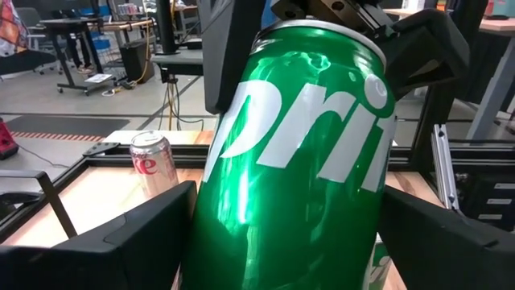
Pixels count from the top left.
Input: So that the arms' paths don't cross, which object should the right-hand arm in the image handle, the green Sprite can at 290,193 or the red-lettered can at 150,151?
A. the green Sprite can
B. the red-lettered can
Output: A
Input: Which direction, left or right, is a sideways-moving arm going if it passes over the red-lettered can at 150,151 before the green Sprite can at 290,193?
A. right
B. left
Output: A
